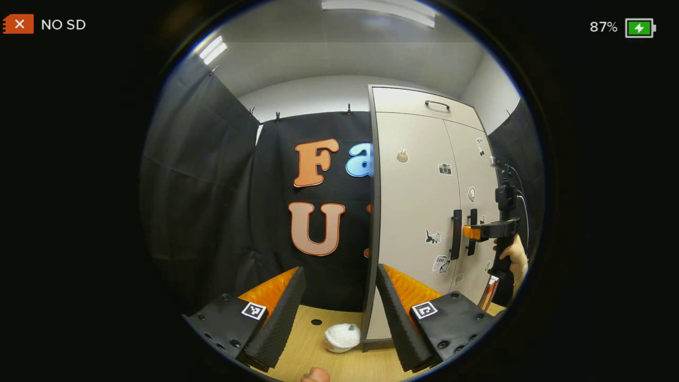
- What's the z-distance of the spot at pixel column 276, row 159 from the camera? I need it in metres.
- around 1.019 m
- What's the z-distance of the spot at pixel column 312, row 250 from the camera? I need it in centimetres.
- around 87.8 cm
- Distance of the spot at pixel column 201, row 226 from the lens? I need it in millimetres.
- around 511 mm
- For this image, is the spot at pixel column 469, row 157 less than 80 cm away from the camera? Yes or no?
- yes
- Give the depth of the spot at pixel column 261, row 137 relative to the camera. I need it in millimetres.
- around 1015 mm
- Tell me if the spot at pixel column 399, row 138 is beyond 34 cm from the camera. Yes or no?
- yes
